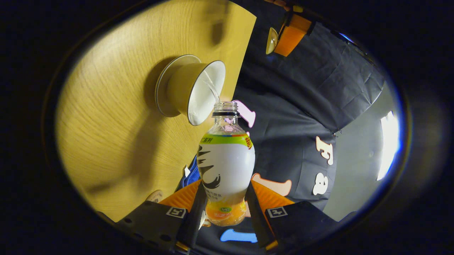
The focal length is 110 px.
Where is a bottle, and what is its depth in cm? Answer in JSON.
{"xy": [226, 154], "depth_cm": 8.2}
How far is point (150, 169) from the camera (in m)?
0.160
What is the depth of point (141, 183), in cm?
13.4
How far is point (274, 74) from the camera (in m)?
0.762
